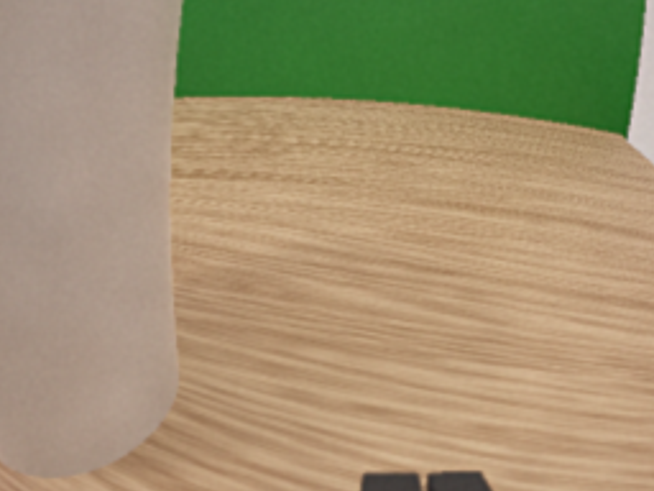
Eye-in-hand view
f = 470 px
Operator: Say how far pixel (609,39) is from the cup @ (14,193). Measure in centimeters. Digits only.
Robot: 58.9
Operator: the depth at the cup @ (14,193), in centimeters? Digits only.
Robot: 6.0
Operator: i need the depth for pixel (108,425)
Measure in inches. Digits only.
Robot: 3.6
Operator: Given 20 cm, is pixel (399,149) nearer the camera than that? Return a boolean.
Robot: false
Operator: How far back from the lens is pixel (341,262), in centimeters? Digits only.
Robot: 18.7
